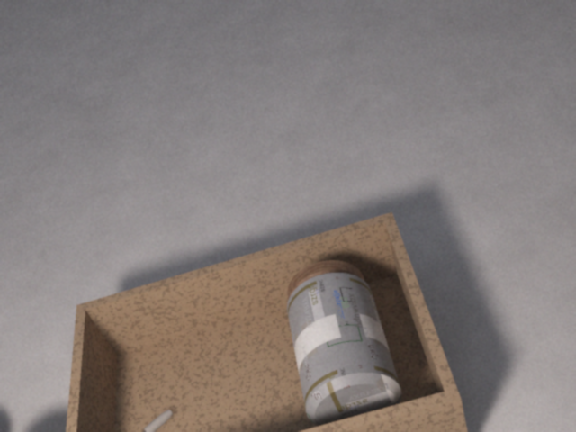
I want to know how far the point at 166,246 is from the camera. Close to 33.5 inches.
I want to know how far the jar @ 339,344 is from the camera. Close to 23.5 inches.
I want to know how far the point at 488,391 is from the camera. Close to 24.5 inches.
